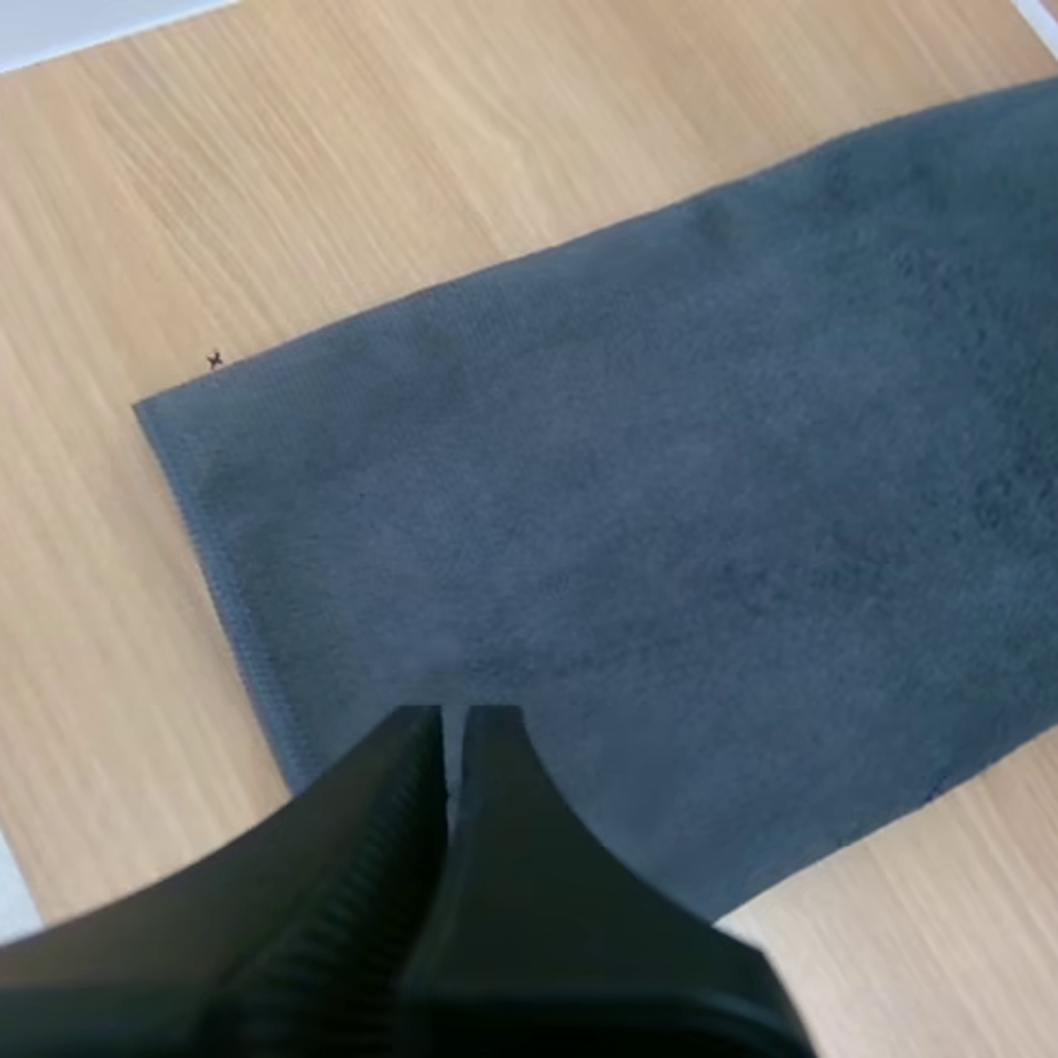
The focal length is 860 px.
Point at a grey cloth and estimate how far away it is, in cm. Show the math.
Pixel: (801, 483)
Endpoints: (675, 206), (899, 814)
Apparent span = √((899 - 675)² + (814 - 206)²) = 648 px
Real span ≈ 20.0 cm
Depth = focal length × real span / apparent span = 860 × 20.0 / 648 = 26.5 cm
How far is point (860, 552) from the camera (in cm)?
25.6
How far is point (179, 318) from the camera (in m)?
0.250
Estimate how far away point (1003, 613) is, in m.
0.259
